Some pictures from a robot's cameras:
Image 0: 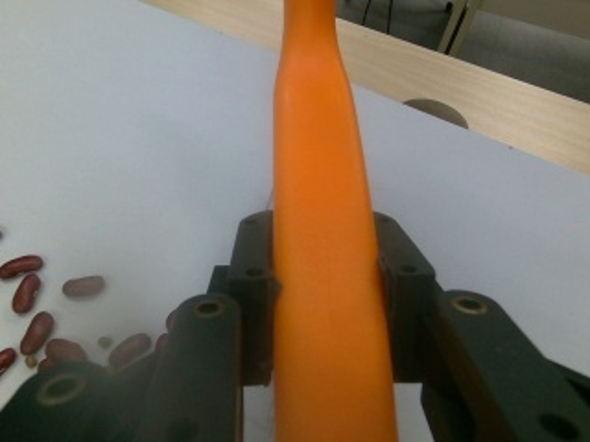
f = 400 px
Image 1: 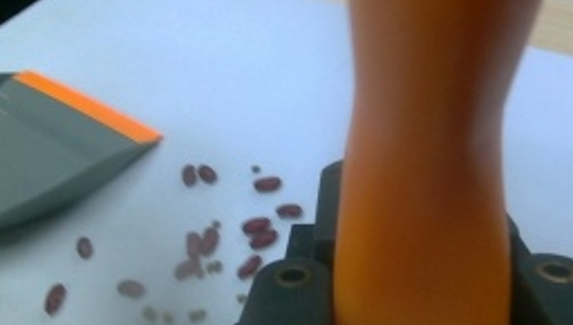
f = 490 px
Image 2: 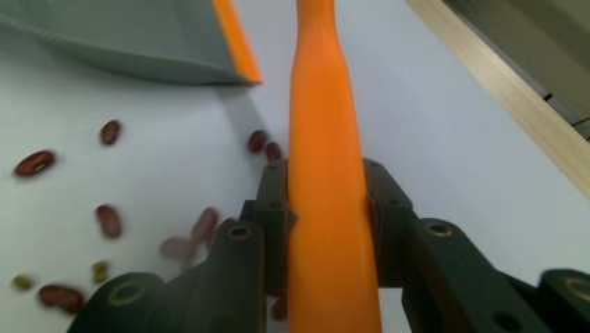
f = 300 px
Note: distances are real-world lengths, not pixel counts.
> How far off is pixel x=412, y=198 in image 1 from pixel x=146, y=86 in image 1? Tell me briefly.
About 36.0 cm.
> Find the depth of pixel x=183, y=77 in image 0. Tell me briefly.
24.3 cm from the camera.
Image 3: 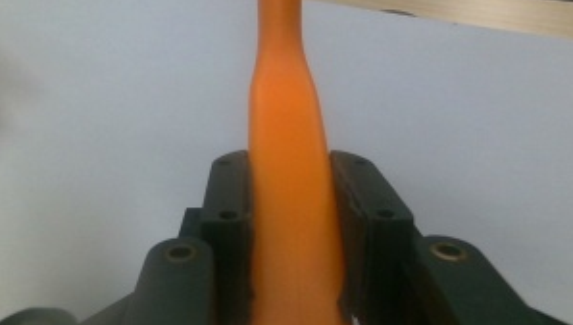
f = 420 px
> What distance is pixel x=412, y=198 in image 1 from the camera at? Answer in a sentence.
I'd say 6.7 cm.
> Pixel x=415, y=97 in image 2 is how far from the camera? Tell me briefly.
21.9 cm, roughly.
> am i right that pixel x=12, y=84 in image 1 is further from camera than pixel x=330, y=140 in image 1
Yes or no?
Yes.
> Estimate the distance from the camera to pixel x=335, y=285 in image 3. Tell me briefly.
Depth: 8.5 cm.
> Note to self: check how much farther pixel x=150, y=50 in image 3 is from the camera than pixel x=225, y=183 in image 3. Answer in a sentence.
It's 21.5 cm farther away.
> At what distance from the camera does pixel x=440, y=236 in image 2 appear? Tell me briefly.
About 6.6 cm from the camera.
